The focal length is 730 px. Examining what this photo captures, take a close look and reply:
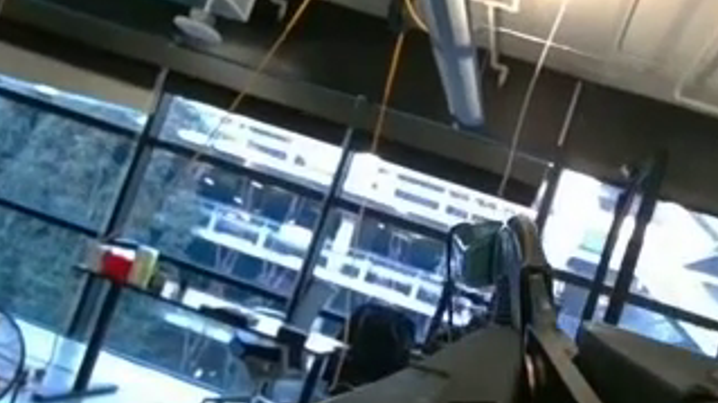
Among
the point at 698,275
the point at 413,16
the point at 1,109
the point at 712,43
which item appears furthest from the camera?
the point at 1,109

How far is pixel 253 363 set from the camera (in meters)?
4.60

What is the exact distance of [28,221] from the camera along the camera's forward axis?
5.23m

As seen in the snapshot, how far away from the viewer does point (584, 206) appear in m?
4.64

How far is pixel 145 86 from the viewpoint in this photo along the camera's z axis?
208.63 inches

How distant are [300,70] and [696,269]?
2.98 meters

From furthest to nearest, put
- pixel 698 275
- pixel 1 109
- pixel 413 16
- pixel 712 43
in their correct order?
1. pixel 1 109
2. pixel 413 16
3. pixel 698 275
4. pixel 712 43

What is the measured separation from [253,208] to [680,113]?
2932 mm

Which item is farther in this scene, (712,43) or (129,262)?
(129,262)

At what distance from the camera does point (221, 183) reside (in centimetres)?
508.3

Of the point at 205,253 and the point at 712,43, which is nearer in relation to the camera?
the point at 712,43

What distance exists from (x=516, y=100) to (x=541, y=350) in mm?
4939

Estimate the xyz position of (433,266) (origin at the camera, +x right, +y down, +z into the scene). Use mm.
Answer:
(495, 428, 4741)

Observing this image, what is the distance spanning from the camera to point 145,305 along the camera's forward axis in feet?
16.24

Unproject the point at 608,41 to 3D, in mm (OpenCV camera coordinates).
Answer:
(1510, -968, 4278)

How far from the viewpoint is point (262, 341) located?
4.61 meters

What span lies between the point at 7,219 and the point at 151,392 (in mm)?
1528

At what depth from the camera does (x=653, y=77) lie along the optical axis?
14.723ft

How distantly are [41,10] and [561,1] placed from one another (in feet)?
11.95

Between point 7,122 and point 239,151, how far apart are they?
1.62 metres

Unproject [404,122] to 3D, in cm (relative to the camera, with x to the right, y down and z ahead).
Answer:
(31.9, -52.7, 496.4)

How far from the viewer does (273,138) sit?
16.699 ft

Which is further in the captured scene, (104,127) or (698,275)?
(104,127)
